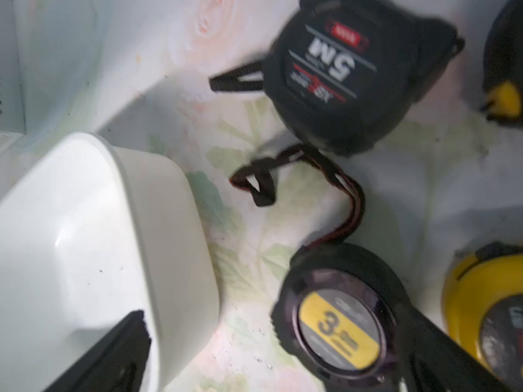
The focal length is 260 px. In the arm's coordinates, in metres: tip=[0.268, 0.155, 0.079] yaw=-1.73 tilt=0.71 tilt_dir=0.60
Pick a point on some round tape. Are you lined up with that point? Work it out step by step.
Round tape: at (338, 326)
Where the gripper would land if lowered straight down: (292, 294)
Offset right in the image ≈ 0.020 m
Offset up in the image ≈ -0.009 m
Image right, in the arm's axes = (cos(yaw), sin(yaw)) = (cos(-1.73), sin(-1.73)) = (-0.159, -0.987)
Image up, in the arm's axes = (-sin(yaw), cos(yaw)) = (0.987, -0.159)
Move = offset right · image right + offset up · image up = 0.020 · (-0.159, -0.987) + (-0.009) · (0.987, -0.159) = (-0.012, -0.018) m
Goal = tip + move = (0.268, 0.155) + (-0.012, -0.018) = (0.256, 0.137) m
Distance to move = √((-0.012)² + (-0.018)²) = 0.022 m
Lined up (within 0.02 m)? 0.022 ≥ 0.02, so no
